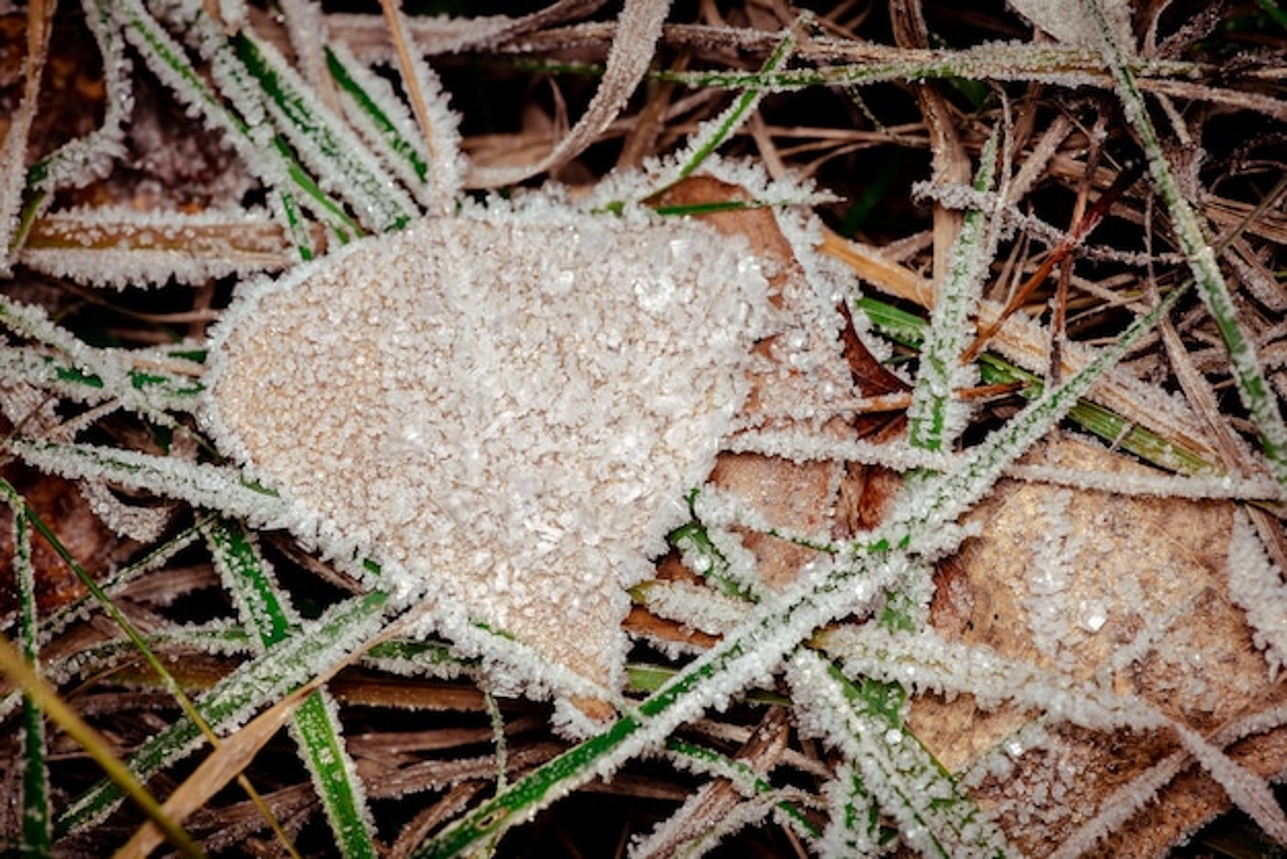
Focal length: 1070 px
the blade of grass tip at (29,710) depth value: 7.7 cm
